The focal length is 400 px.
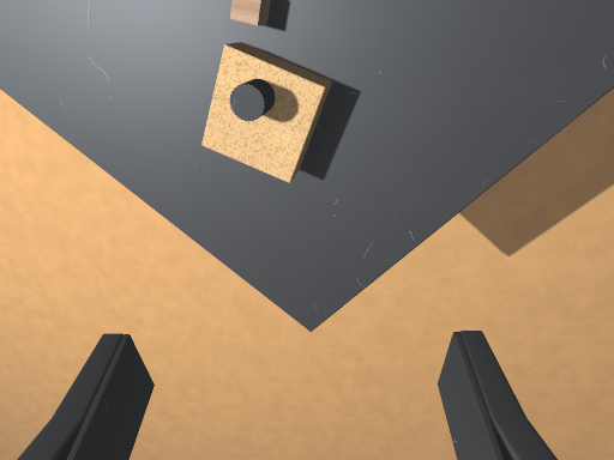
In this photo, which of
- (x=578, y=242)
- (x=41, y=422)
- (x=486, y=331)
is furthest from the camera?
(x=41, y=422)

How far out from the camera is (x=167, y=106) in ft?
1.37

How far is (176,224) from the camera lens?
48.5cm

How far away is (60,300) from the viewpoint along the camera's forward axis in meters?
1.65

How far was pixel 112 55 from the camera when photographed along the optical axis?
40.4 cm

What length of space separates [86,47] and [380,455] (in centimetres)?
179.1

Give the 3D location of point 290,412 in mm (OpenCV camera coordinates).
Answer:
(-68, 767, 1673)

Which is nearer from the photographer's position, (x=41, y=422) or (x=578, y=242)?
(x=578, y=242)

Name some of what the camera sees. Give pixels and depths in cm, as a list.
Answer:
- box (278, 126): 36.0 cm
- block (251, 11): 33.4 cm
- cap (252, 100): 32.1 cm

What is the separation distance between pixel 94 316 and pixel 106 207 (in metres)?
0.55

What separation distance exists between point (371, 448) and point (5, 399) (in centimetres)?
190.6

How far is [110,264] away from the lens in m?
1.49

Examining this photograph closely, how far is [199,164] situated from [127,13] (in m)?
0.16

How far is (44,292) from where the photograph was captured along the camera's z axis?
164.6 centimetres

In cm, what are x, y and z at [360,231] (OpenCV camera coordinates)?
(5.9, 0.2, 43.8)

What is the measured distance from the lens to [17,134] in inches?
51.67

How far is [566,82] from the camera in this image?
1.094 ft

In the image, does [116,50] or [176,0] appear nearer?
[176,0]
